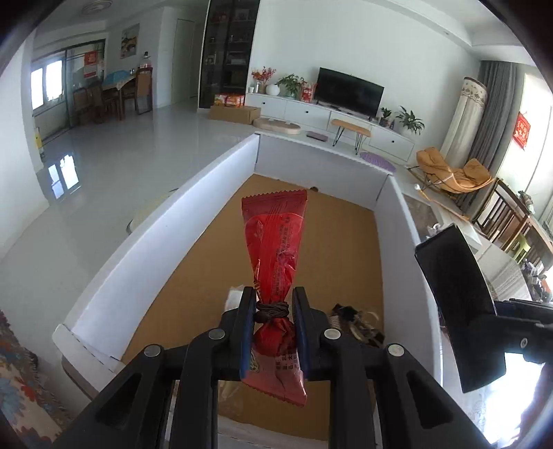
Query: Is the gap between the camera and the surface at (x=372, y=316) smaller than 0.2 meters?
Result: no
Query: What depth would a depth sensor at the camera report for the surface at (x=303, y=66) (m)?
Result: approx. 2.16 meters
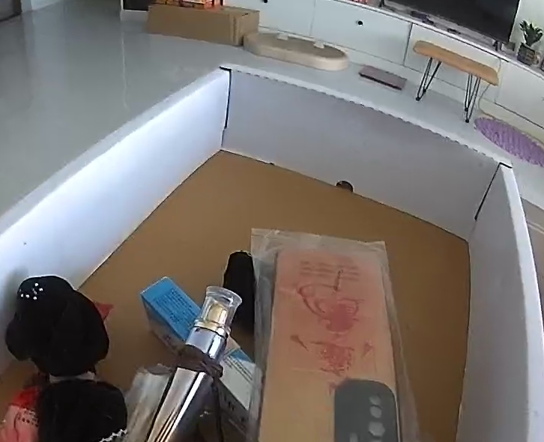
Query: Is the gap between the camera and the surface at (x=38, y=205) smaller than 0.1 meters?
Result: no
Query: What depth would a depth sensor at the camera report for the surface at (x=426, y=33) (m)?
Result: approx. 2.56 meters
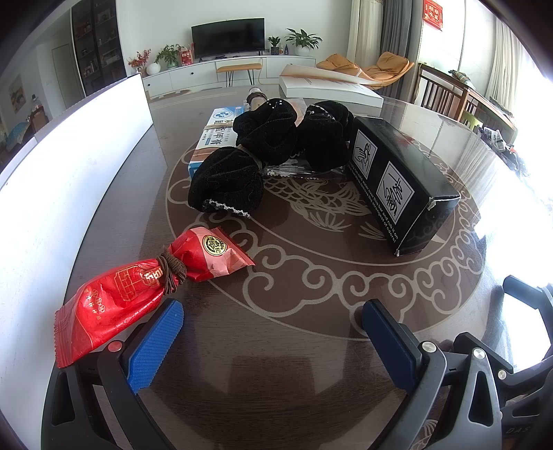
Query: Is the gap between the camera and the surface at (x=149, y=332) smaller than 0.1 meters?
Result: yes
Query: What depth would a depth sensor at the camera report for the surface at (x=394, y=152) (m)?
Result: approx. 0.11 meters
